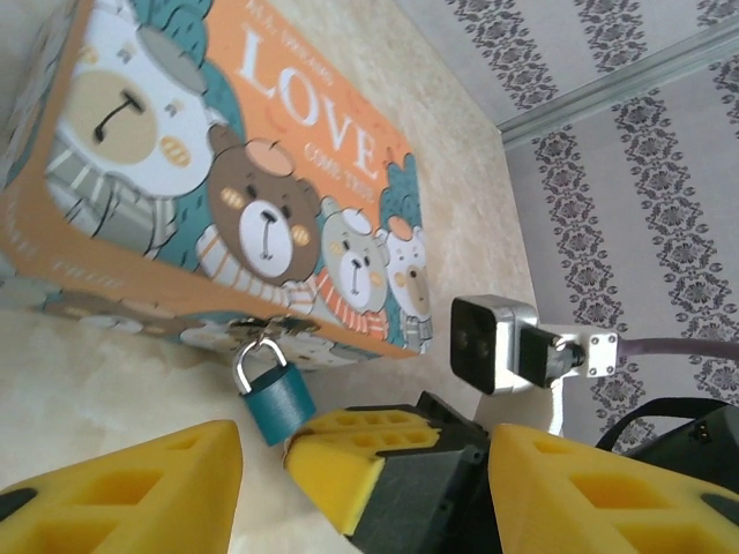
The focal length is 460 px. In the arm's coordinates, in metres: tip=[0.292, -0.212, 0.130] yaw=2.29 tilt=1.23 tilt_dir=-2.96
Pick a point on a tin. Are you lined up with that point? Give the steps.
Tin: at (289, 127)
Where the gripper would land if it went straight down: (217, 460)
Offset right in the image ≈ 0.006 m
Offset up in the image ≈ 0.121 m
Image right, in the arm's axes = (cos(yaw), sin(yaw)) = (cos(2.29), sin(2.29)) = (-0.659, 0.752)
Image up, in the arm's axes = (-sin(yaw), cos(yaw)) = (-0.752, -0.659)
Move = offset right × image right + offset up × image up = 0.006 × (-0.659, 0.752) + 0.121 × (-0.752, -0.659) = (-0.095, -0.075) m
New position = tip + move = (0.292, -0.212) + (-0.095, -0.075) = (0.197, -0.287) m
Distance to move = √((-0.095)² + (-0.075)²) = 0.121 m
Lined up (within 0.02 m)? 0.121 ≥ 0.02, so no
